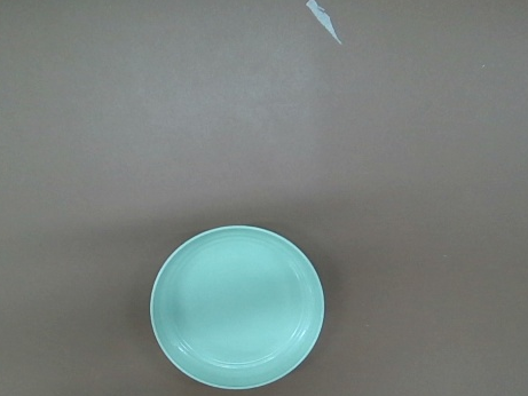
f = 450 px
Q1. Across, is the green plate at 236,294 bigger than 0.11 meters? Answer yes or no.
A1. yes

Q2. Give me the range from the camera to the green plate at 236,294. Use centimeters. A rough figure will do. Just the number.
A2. 52

